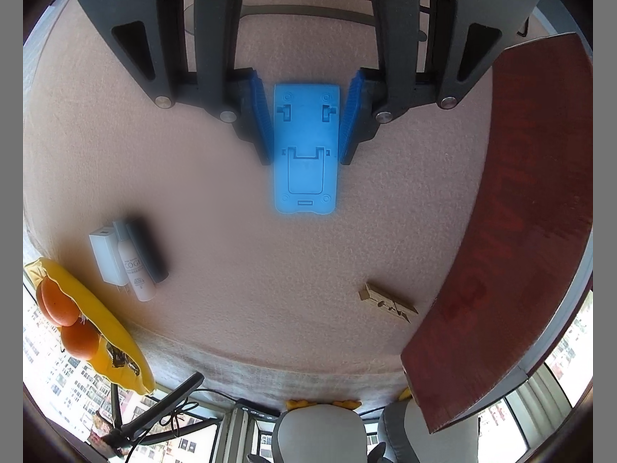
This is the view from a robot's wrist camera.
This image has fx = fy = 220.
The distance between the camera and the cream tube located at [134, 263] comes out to 0.130 metres.
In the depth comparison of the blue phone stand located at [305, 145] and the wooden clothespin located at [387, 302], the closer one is the blue phone stand.
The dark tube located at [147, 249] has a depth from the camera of 0.131 metres.
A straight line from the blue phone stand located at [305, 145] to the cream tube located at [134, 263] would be 0.154 metres long.
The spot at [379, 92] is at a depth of 0.068 metres.
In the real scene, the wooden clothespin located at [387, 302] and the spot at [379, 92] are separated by 0.138 metres, point to point.
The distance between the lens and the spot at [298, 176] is 0.124 metres.
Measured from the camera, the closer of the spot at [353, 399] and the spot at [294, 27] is the spot at [294, 27].
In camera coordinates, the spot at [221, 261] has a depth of 0.146 metres.
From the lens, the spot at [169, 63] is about 0.049 metres away.
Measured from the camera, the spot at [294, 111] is 0.111 metres away.
